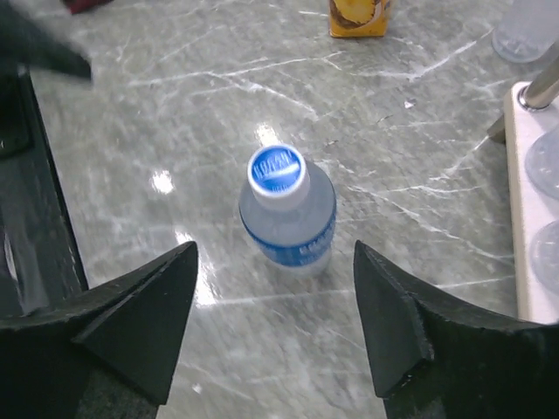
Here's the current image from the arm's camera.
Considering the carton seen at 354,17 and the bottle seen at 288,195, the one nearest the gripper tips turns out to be the bottle.
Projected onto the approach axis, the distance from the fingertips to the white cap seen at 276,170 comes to 40 mm.
